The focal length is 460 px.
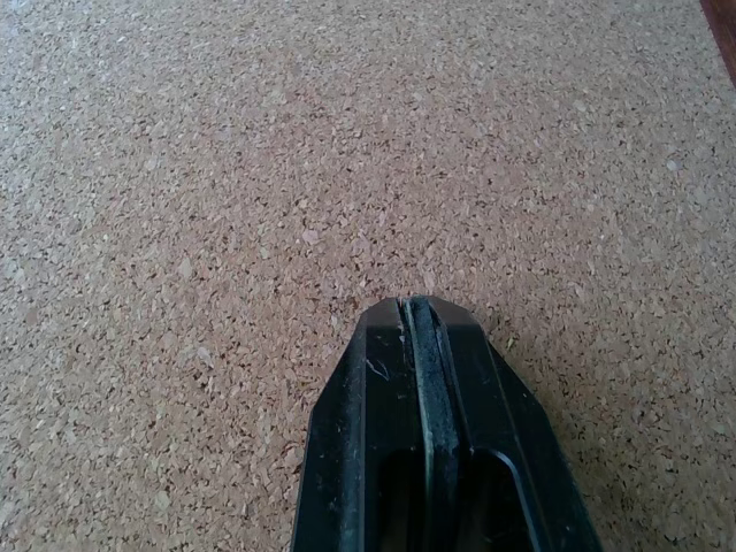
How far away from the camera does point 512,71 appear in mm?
139

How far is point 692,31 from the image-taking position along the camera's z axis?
142 mm

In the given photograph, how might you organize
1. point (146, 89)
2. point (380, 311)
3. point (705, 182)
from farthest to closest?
point (146, 89), point (705, 182), point (380, 311)

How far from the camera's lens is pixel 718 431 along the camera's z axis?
0.093 meters

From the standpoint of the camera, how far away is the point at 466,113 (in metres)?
0.133

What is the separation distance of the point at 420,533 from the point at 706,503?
6.4 cm

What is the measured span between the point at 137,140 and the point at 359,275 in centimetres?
8.3

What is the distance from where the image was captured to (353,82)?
0.464ft

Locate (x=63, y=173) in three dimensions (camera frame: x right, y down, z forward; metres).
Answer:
(-0.090, -0.031, 0.133)

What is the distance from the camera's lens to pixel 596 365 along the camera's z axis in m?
0.100

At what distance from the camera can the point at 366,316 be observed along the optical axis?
9.1 centimetres

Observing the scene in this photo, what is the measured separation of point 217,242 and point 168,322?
0.079ft

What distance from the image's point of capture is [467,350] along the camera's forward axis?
7.5 cm

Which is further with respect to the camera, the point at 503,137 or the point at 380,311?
the point at 503,137

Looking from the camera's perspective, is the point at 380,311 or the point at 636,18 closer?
the point at 380,311

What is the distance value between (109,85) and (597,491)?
17.8 cm

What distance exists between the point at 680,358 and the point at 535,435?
2.35 inches

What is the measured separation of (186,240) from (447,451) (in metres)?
0.090

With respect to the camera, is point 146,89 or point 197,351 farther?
point 146,89

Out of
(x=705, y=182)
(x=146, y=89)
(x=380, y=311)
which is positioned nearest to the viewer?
(x=380, y=311)

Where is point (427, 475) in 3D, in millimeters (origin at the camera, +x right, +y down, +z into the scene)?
(8, 27, 61)

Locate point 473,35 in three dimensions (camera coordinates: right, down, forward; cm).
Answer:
(3.4, -8.0, 14.7)

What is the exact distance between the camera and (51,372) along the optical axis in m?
0.107
